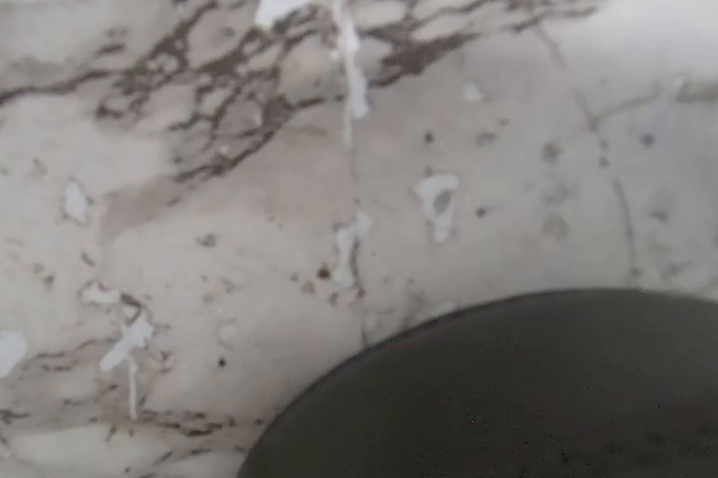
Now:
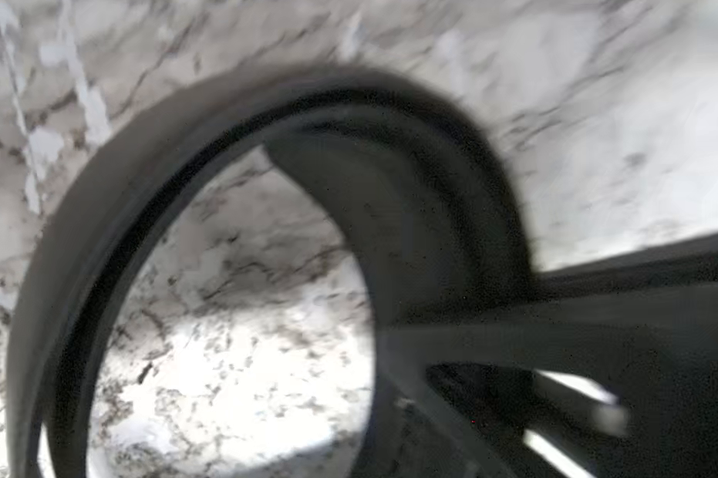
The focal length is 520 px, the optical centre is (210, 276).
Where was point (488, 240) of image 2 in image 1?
moved
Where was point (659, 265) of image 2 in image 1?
moved
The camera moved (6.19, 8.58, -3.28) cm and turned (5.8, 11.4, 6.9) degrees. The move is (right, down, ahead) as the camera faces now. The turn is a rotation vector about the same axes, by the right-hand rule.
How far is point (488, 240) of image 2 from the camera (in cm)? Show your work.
Same point in image 1: it moved, so can't triangulate
Estimated depth: about 12.4 cm
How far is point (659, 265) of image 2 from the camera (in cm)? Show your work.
Same point in image 1: it moved, so can't triangulate
Estimated depth: about 10.7 cm
